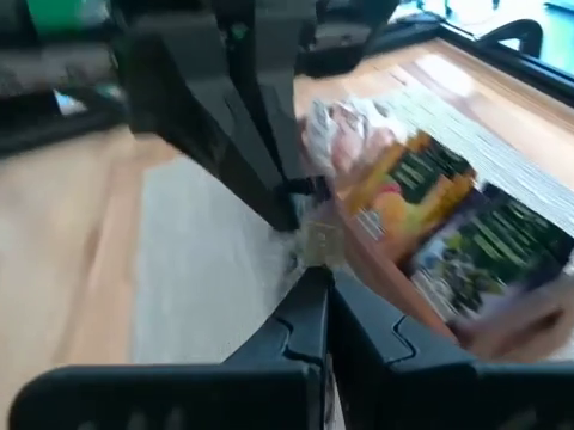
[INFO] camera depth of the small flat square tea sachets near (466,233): 224 mm
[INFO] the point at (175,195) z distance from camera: 416 mm
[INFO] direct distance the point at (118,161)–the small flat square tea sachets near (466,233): 430 mm
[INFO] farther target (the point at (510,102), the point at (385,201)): the point at (510,102)
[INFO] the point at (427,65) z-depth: 533 mm
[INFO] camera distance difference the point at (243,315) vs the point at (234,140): 145 mm
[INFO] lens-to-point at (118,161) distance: 501 mm
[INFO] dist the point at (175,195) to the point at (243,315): 186 mm
